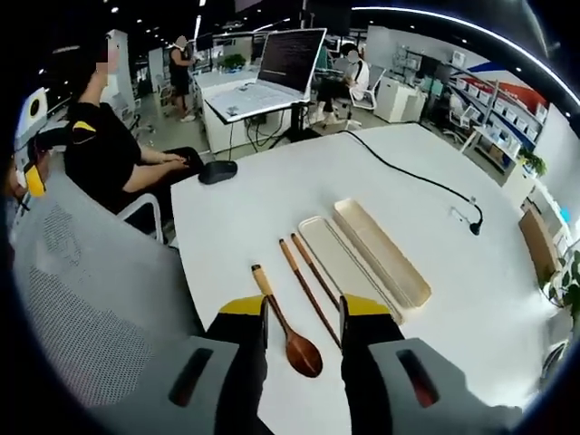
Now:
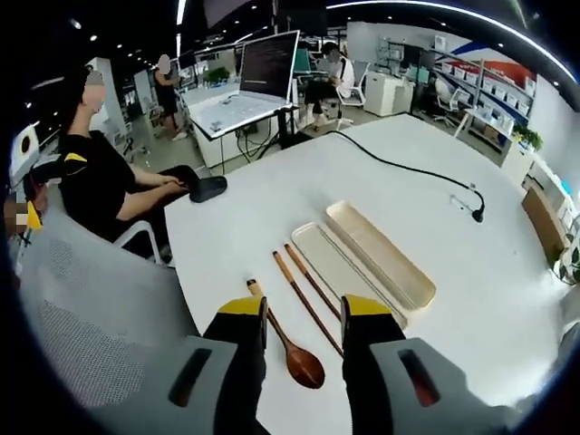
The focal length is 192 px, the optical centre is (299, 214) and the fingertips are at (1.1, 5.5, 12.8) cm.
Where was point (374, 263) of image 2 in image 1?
[377, 260]
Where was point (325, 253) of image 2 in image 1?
[330, 246]
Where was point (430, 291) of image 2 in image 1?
[424, 292]
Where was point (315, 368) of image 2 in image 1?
[314, 356]
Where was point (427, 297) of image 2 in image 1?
[422, 298]
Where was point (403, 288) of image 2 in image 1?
[402, 287]
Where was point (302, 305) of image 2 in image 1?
[304, 294]
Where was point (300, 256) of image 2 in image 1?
[305, 246]
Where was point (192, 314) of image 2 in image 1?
[193, 300]
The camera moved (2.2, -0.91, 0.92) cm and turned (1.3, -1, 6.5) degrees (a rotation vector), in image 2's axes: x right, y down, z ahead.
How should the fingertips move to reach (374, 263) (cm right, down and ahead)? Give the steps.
Match in image 1: (377, 260)
Lens distortion: too large to triangulate
Depth ≈ 28.2 cm
Right of the camera ≈ 12.1 cm
Down from the camera ≈ 7.8 cm
From the fingertips = (right, down, depth) − fingertips = (12.1, 7.8, 28.2) − (1.1, 5.5, 12.8) = (11.0, 2.3, 15.4) cm
Between the fingers? no
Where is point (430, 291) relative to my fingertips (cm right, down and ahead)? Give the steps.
Match in image 1: (424, 292)
Lens distortion: too large to triangulate
Depth ≈ 22.8 cm
Right of the camera ≈ 20.3 cm
Down from the camera ≈ 12.0 cm
From the fingertips = (right, down, depth) − fingertips = (20.3, 12.0, 22.8) − (1.1, 5.5, 12.8) = (19.2, 6.5, 10.0) cm
Between the fingers? no
